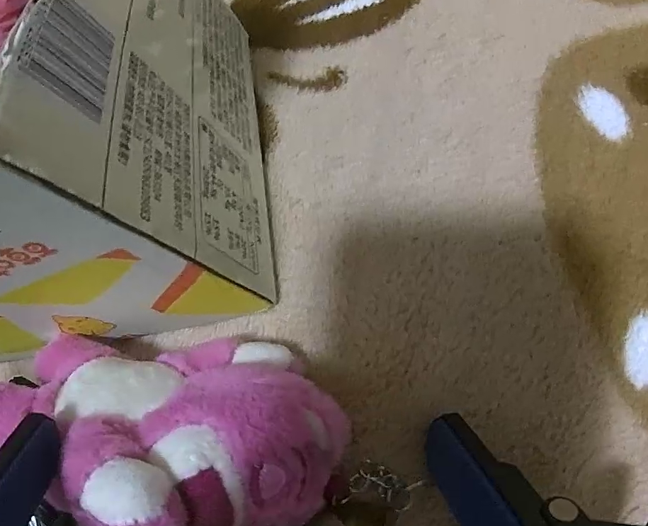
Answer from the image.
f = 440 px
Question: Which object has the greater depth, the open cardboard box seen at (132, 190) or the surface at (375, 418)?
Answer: surface at (375, 418)

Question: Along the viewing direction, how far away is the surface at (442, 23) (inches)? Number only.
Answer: 6.2

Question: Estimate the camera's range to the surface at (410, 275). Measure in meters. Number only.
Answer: 0.131

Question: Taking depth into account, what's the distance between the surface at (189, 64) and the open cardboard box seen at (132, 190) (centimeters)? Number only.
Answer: 6.2

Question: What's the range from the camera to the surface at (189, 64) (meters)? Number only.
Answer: 0.123

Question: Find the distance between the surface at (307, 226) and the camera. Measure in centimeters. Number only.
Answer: 15.0

